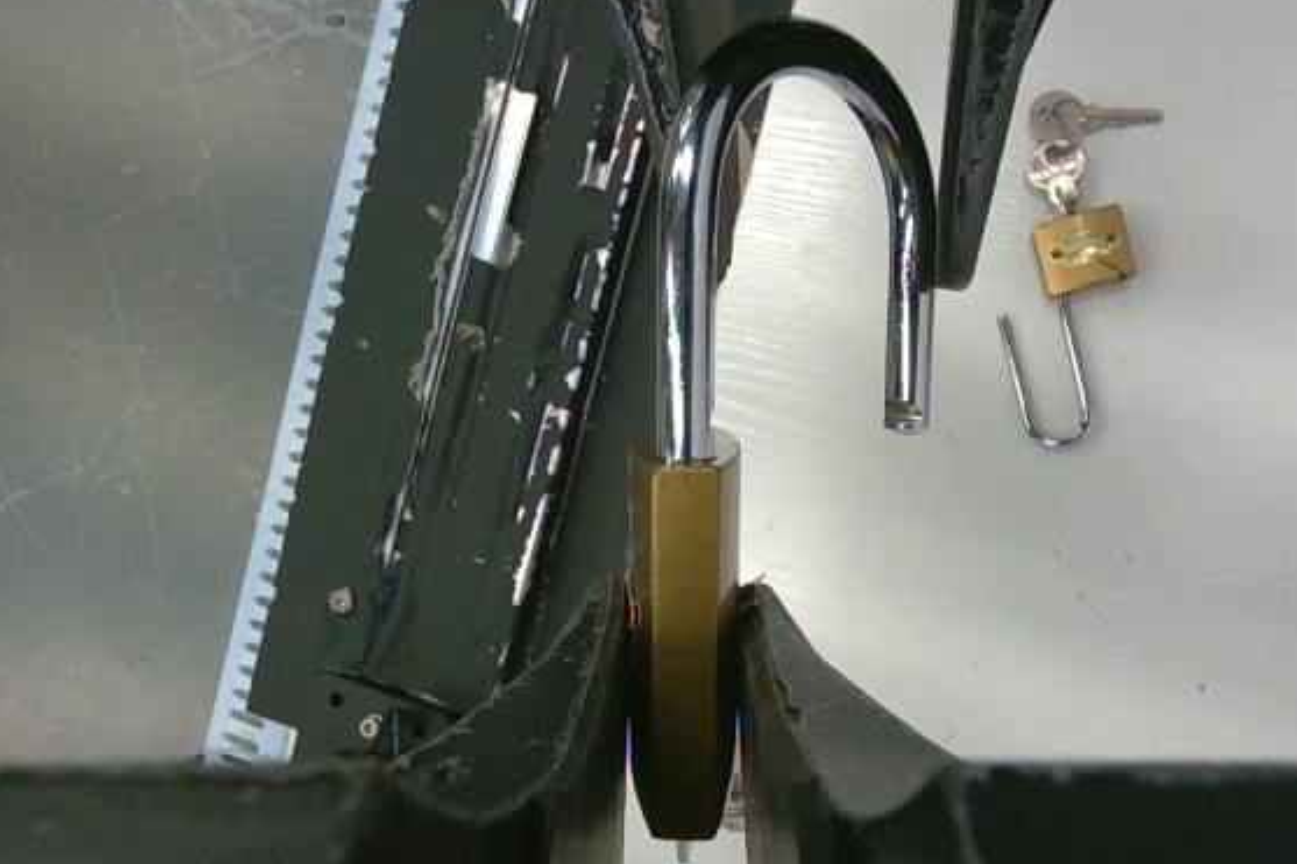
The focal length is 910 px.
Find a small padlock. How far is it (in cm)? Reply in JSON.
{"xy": [1083, 248], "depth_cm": 31.5}
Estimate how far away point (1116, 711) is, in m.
0.33
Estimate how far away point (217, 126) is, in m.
0.40
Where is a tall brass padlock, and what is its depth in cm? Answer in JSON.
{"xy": [685, 476], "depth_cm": 11.8}
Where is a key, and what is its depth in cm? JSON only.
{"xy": [1058, 115], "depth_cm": 32.3}
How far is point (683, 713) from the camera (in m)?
0.12
